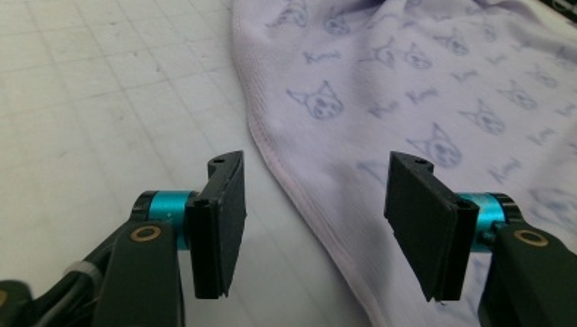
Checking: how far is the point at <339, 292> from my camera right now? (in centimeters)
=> Around 11.0 centimeters
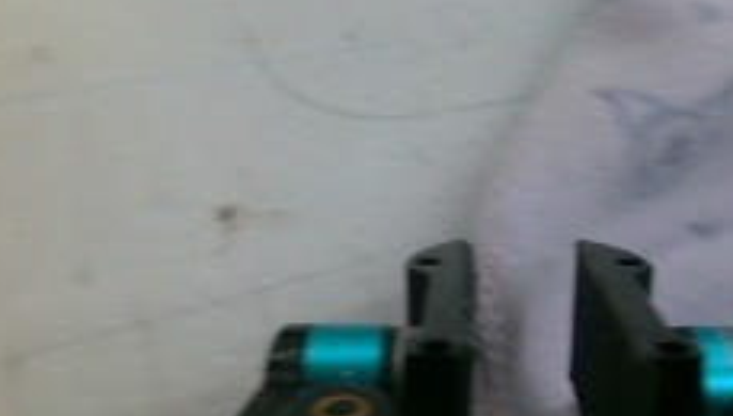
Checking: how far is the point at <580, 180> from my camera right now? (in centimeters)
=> Around 12.8 centimeters
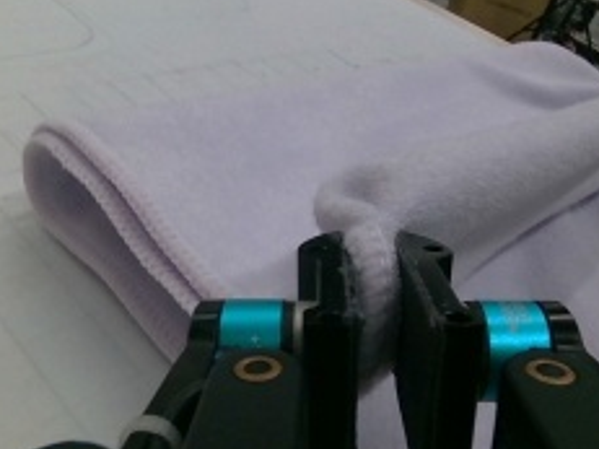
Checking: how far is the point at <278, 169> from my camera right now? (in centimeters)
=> Around 22.8 centimeters
